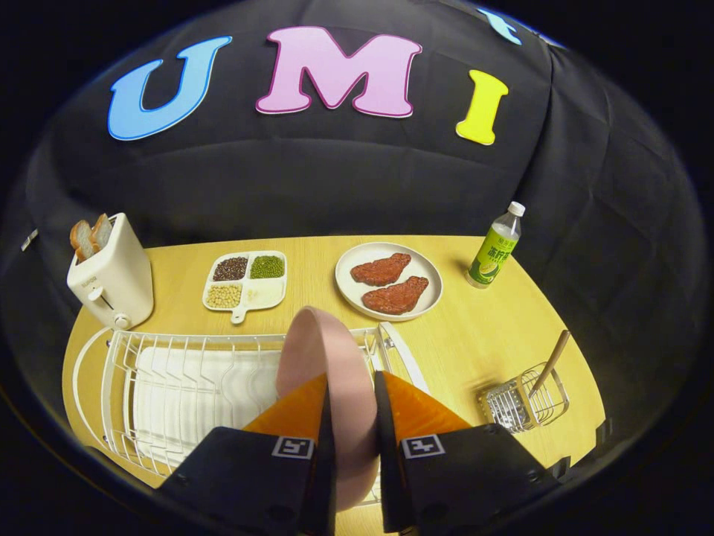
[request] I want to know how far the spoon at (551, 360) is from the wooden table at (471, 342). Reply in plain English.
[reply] Going straight from the spoon at (551, 360) to the wooden table at (471, 342) covers 155 mm.
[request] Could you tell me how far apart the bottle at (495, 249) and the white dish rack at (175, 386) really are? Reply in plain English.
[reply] The segment joining the bottle at (495, 249) and the white dish rack at (175, 386) has a length of 587 mm.
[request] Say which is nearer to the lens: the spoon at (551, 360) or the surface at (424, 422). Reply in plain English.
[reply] For the spoon at (551, 360) versus the surface at (424, 422), closer to the camera is the surface at (424, 422).
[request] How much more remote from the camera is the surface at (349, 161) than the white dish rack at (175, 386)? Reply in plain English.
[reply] How much farther the surface at (349, 161) is than the white dish rack at (175, 386) from the camera: 287 mm.
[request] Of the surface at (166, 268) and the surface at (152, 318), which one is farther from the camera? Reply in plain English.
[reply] Between the surface at (152, 318) and the surface at (166, 268), the one lying at greater depth is the surface at (166, 268).
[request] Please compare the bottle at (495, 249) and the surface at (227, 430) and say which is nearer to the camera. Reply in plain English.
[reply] Of the bottle at (495, 249) and the surface at (227, 430), the lower depth value goes to the surface at (227, 430).
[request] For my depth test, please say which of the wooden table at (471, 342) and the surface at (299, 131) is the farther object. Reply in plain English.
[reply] Comparing how far the wooden table at (471, 342) and the surface at (299, 131) are from the camera, the farther is the surface at (299, 131).
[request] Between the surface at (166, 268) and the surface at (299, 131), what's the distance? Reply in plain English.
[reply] The vector from the surface at (166, 268) to the surface at (299, 131) has a length of 443 mm.
